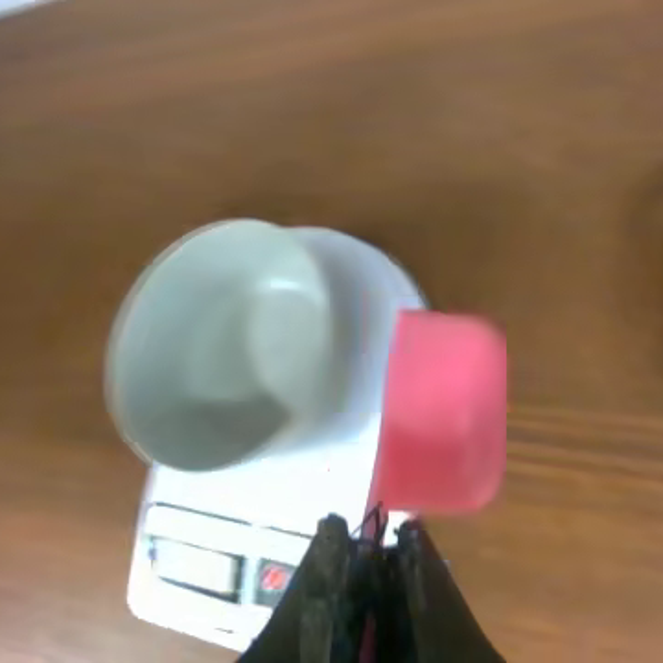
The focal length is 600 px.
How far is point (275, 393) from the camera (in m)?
0.304
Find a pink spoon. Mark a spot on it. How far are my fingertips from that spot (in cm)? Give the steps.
Where the fingertips would meet: at (382, 550), depth ~ 9.5 cm
Pink spoon: at (433, 415), depth ~ 11.1 cm
Forward = object depth - fingertip depth = 11.1 - 9.5 = 1.6 cm
Right of the fingertips ~ 0.9 cm
Down from the fingertips ~ -1.9 cm
Total distance = sqrt(forward**2 + right**2 + down**2) = sqrt(1.6**2 + 0.9**2 + (-1.9)**2) = 2.6 cm
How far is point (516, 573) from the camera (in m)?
0.274
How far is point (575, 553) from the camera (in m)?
0.267
